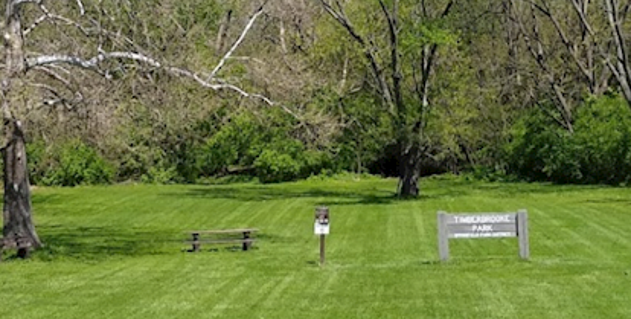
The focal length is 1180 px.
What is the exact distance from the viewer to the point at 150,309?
13.0 meters

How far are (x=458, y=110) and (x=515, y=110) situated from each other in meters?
11.5

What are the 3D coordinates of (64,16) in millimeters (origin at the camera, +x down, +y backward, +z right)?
(-2421, -19852, -4234)

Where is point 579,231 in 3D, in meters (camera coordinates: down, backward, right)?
(1.32, -21.87, 4.90)

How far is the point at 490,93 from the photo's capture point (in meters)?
45.8

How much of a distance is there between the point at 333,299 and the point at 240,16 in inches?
407

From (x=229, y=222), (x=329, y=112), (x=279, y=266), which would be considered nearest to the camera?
(x=279, y=266)

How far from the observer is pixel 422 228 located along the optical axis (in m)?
24.7

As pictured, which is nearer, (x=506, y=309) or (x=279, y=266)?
(x=506, y=309)

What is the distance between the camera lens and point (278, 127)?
39841mm

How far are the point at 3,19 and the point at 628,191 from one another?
69.7 ft

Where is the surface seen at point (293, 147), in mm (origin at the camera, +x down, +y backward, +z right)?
(-477, -45290, -845)

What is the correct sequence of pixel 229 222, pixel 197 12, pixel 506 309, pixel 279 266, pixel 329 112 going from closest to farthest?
pixel 506 309, pixel 279 266, pixel 197 12, pixel 229 222, pixel 329 112

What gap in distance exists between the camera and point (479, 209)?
93.7 ft

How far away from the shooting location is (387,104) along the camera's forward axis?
114 feet

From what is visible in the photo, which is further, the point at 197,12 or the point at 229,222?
the point at 229,222

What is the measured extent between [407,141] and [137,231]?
423 inches

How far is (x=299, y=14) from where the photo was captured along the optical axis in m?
30.0

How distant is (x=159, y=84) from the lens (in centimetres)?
1932

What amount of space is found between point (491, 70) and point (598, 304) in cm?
3632

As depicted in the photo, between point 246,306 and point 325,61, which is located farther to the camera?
point 325,61

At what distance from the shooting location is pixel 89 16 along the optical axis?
19.2 metres

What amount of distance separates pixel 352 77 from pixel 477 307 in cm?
2585
